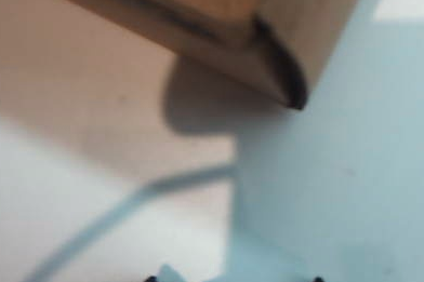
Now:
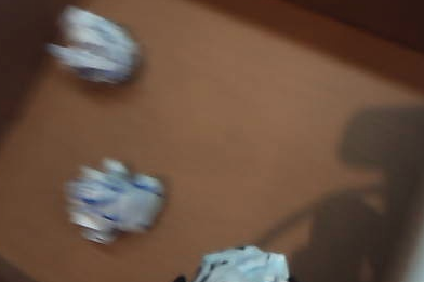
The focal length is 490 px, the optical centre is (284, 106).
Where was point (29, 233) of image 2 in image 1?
out of view
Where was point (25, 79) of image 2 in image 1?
out of view
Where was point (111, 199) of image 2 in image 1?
out of view
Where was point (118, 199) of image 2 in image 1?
out of view
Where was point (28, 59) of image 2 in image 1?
out of view
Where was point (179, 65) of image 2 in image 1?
out of view
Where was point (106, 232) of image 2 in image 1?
out of view
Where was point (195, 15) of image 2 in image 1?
out of view
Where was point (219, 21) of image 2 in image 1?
out of view
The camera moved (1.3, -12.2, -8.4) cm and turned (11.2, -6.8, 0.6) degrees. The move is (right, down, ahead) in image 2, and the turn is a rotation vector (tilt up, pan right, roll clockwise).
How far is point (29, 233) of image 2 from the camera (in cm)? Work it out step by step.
Same point in image 1: out of view, so can't triangulate
Depth by eye: about 23.7 cm
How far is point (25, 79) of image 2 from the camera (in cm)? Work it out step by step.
Same point in image 1: out of view, so can't triangulate
Depth by eye: about 25.1 cm
